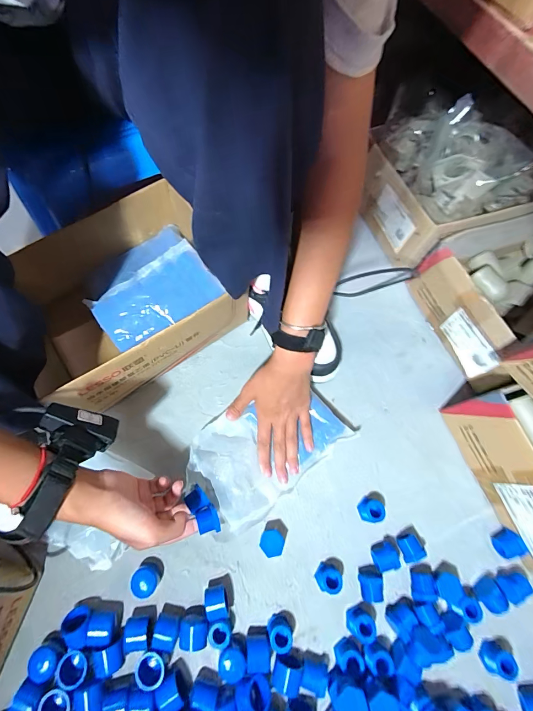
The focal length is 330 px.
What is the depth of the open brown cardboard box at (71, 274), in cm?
49.6
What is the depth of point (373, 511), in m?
0.428
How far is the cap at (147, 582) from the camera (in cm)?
40.1
